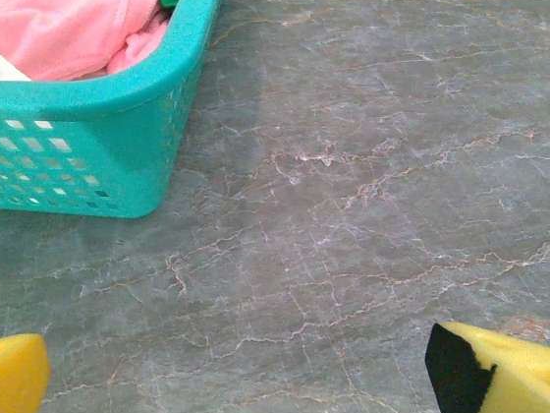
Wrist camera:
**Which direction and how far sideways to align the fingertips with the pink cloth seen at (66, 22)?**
9.7 cm to the left.

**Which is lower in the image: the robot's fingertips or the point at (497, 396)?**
The point at (497, 396).

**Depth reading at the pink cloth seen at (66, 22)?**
21.7 cm.

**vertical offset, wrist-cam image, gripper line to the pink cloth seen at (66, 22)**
6.8 cm up.

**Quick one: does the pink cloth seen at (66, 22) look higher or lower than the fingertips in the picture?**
Higher.

